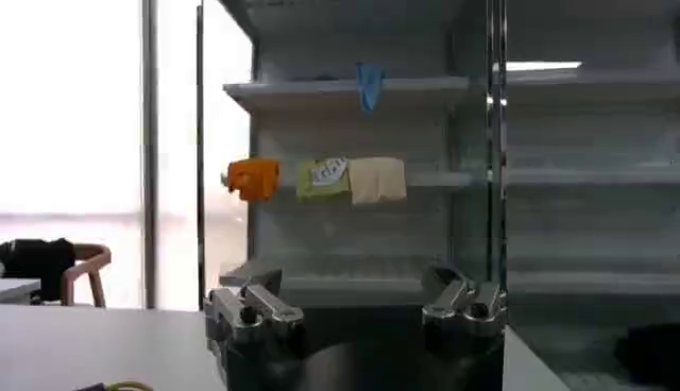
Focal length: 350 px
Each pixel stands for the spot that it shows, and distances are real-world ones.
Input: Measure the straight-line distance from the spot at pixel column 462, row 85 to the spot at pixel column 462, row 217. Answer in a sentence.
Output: In the real scene, the spot at pixel column 462, row 85 and the spot at pixel column 462, row 217 are separated by 0.51 m, point to point.
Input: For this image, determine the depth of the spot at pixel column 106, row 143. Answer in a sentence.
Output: The estimated depth of the spot at pixel column 106, row 143 from the camera is 2.02 m.
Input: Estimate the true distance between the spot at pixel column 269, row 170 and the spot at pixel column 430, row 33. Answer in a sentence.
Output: The spot at pixel column 430, row 33 lies at a distance from the spot at pixel column 269, row 170 of about 0.98 m.
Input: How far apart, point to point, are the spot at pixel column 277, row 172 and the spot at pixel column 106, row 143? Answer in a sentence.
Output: As the crow flies, the spot at pixel column 277, row 172 to the spot at pixel column 106, row 143 is 1.37 m.
